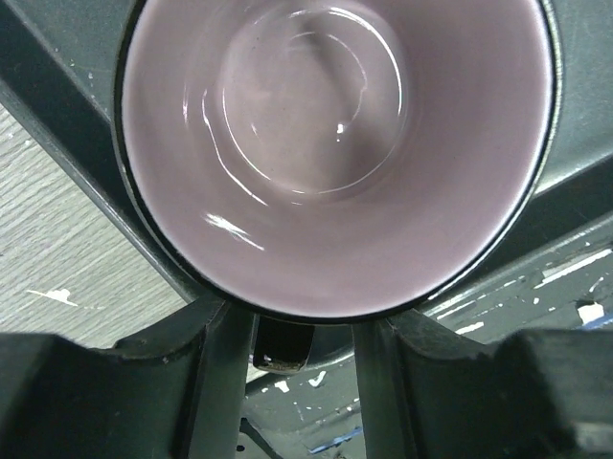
Prompt: Checking: how far is point 167,45 from my camera right now?
Response: Approx. 8.7 cm

Prompt: Please identify which of point 593,435 and point 445,195 is nearest the camera.
Response: Point 593,435

Prompt: Estimate how far from the lens point 488,402 is.
Response: Approx. 4.3 cm

Prompt: Determine the distance from point 593,435 to point 28,112.
Response: Approx. 16.3 cm

Prompt: Where along the depth axis is point 553,210, counting from the camera?
Response: Approx. 16.7 cm

Prompt: Depth of point 260,154 from the viewer?
Response: Approx. 13.3 cm

Prompt: Point 553,210 and point 445,195: distance?
Response: Approx. 10.0 cm

Prompt: For this image, is point 28,112 less than 30 cm away from the camera? Answer yes or no.
Response: Yes

